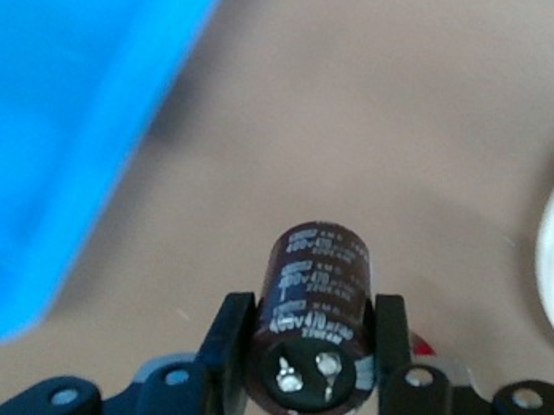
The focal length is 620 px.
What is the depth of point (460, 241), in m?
0.29
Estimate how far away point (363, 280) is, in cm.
15.4
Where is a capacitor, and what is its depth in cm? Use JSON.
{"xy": [312, 343], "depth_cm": 13.2}
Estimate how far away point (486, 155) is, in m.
0.28
